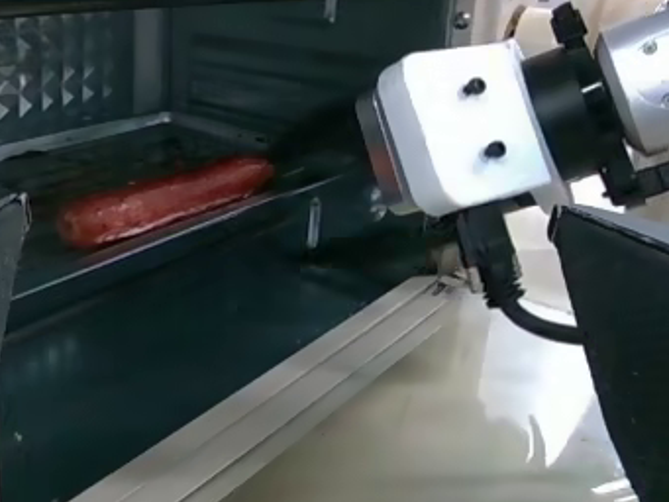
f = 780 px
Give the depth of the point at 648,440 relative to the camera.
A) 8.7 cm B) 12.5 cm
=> A) 8.7 cm
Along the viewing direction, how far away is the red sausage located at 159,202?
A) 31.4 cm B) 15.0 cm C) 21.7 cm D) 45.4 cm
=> A) 31.4 cm
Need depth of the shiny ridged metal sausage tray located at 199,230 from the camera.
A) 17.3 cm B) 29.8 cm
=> B) 29.8 cm
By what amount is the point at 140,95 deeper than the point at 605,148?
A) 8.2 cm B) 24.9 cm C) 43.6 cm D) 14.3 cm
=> B) 24.9 cm
